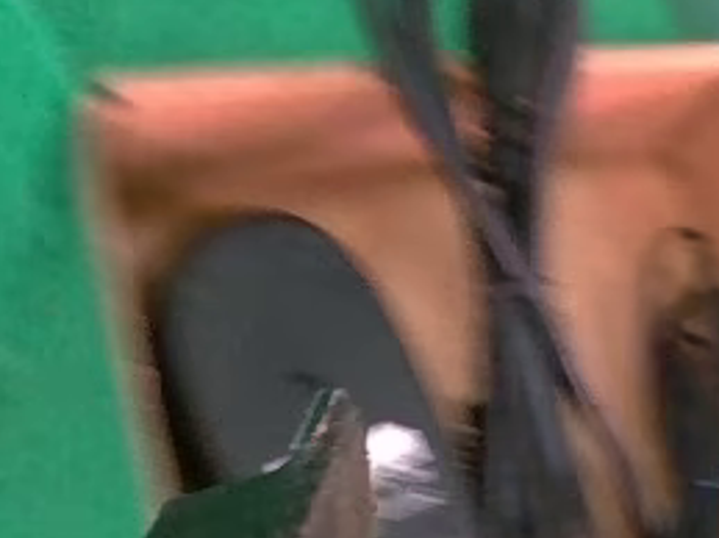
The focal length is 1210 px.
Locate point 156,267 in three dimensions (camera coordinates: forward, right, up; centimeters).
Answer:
(32.5, -4.9, 0.0)

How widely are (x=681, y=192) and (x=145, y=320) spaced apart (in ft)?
0.565

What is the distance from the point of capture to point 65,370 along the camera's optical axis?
0.312 m

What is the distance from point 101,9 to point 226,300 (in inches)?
3.72

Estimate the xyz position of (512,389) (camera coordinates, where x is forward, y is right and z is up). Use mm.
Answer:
(310, 39, -31)

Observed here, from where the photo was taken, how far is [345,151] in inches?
13.50

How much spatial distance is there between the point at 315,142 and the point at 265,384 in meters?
0.070

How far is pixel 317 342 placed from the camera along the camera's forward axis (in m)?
0.315

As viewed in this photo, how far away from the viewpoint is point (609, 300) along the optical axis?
36.6 centimetres

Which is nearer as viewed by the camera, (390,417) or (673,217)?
(390,417)

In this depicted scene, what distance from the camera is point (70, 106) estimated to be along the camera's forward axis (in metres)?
0.323

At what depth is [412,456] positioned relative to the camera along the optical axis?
311 mm

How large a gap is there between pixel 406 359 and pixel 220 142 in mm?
73

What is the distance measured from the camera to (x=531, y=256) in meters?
0.313

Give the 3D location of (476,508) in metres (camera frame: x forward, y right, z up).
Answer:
(0.313, 0.030, -0.063)

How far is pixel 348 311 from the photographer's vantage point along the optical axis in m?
0.321

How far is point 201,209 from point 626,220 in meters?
0.130

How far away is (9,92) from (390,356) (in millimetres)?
114

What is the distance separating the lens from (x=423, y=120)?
0.316 m
